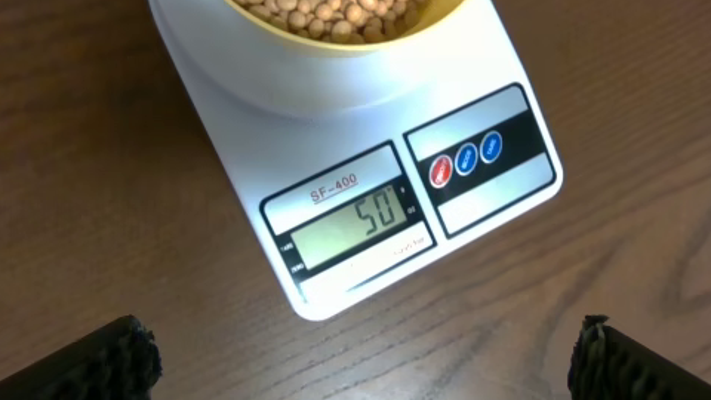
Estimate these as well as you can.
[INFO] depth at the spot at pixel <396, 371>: 9.5 inches
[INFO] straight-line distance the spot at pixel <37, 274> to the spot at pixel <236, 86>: 4.9 inches
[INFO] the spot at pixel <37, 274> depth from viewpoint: 8.6 inches
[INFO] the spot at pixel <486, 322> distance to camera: 9.9 inches
